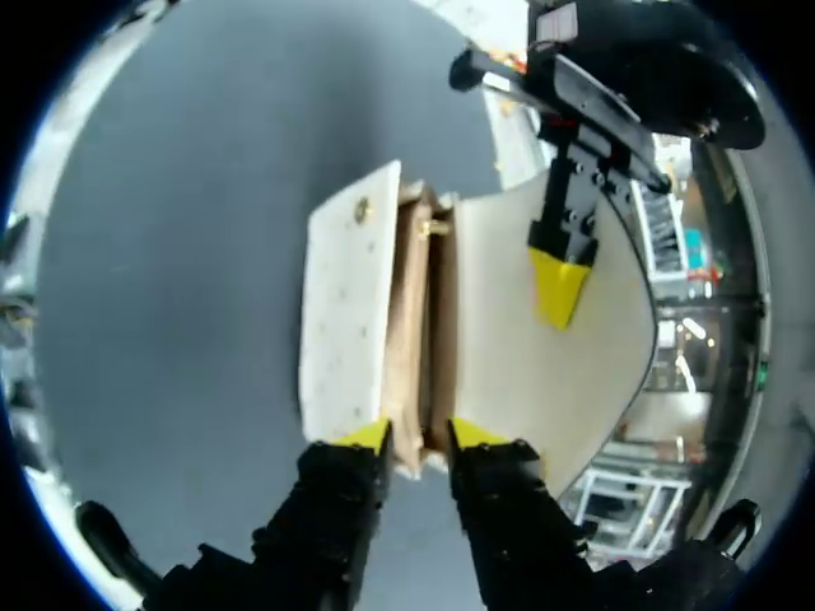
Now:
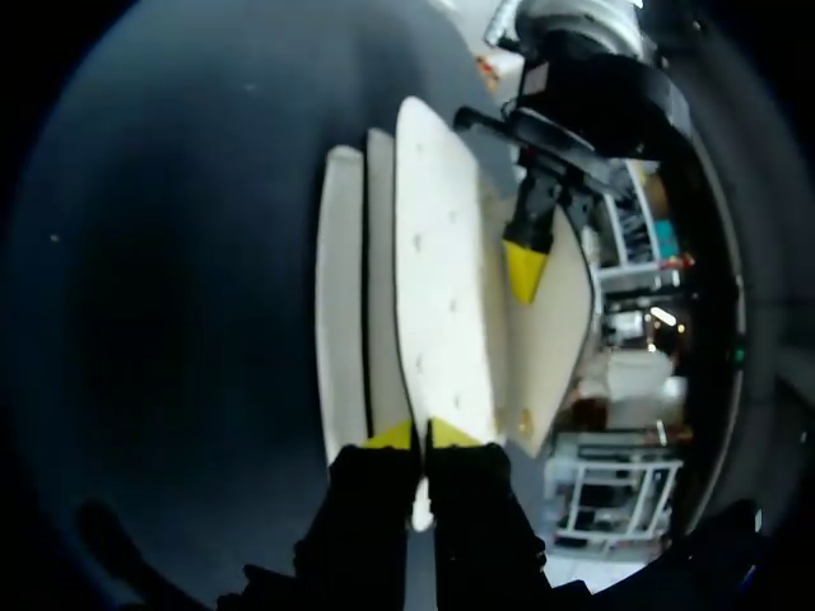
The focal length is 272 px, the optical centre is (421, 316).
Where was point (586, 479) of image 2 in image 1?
[595, 487]
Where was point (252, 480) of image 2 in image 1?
[220, 398]
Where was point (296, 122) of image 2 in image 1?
[259, 184]
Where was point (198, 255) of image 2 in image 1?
[202, 276]
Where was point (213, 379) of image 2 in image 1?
[207, 341]
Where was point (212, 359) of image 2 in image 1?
[207, 330]
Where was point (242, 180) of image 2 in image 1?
[225, 231]
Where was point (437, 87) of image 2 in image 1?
[405, 111]
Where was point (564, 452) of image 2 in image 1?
hidden
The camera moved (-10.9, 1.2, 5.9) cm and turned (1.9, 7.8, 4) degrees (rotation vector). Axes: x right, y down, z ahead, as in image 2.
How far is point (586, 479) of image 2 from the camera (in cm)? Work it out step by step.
In image 1: (595, 487)
Lens distortion: too large to triangulate
Estimated depth ≈ 250.3 cm
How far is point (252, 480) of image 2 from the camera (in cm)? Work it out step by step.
In image 1: (220, 398)
Lens distortion: too large to triangulate
Estimated depth ≈ 9.0 cm
